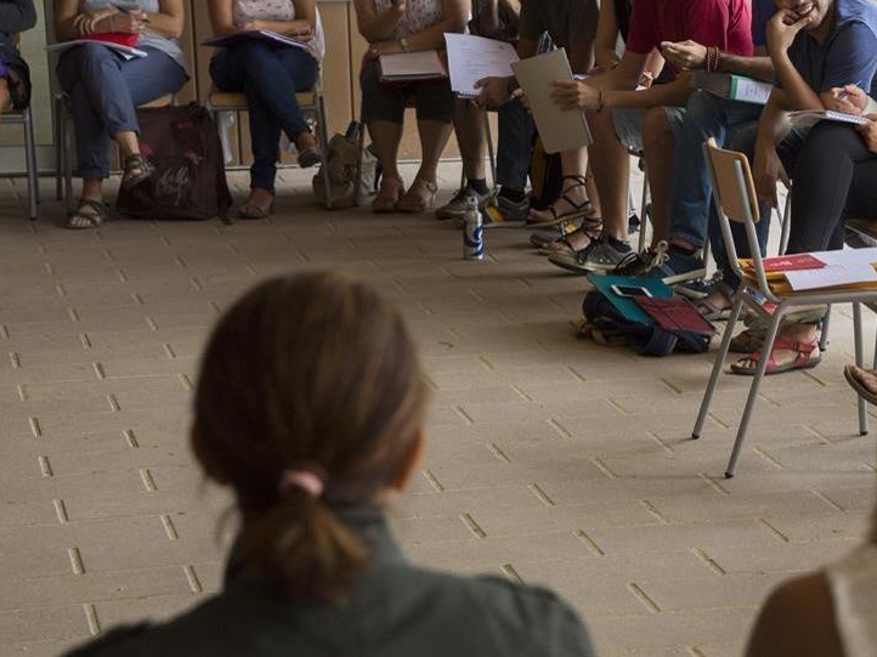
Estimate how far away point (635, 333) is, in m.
4.43
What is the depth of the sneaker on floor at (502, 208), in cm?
616.0
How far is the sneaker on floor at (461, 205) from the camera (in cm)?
625.0
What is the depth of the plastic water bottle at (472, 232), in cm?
552.0
